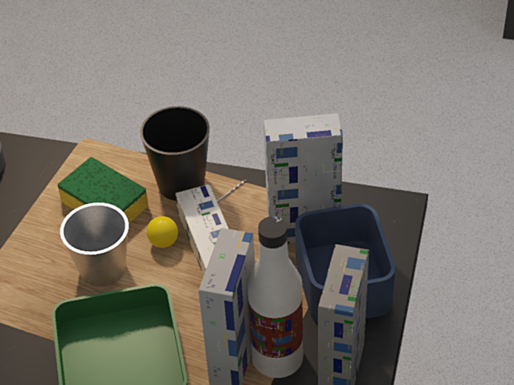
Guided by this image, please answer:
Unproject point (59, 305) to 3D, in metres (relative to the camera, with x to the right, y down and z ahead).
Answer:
(-0.235, 0.135, 1.407)

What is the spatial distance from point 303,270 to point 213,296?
0.22 meters

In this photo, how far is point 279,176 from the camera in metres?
1.42

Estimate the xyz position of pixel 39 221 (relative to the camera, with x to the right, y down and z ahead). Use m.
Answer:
(-0.284, 0.038, 1.552)

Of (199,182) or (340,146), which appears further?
(199,182)

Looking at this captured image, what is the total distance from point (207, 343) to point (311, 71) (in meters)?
1.52

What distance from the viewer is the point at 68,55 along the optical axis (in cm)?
282.3

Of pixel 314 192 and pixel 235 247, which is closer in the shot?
pixel 235 247

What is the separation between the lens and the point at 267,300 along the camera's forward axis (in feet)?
4.17

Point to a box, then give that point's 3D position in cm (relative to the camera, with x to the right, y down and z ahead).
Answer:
(342, 317), at (8.9, 12.9, 122.6)

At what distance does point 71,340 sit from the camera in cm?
141.6

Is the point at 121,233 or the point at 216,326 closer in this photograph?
the point at 216,326

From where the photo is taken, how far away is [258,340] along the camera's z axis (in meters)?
1.33

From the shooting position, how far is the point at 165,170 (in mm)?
1516

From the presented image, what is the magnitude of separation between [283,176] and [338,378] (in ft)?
0.84

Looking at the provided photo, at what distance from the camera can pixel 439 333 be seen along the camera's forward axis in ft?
7.33

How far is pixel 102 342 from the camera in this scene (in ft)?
4.63

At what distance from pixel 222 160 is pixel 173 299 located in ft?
3.70
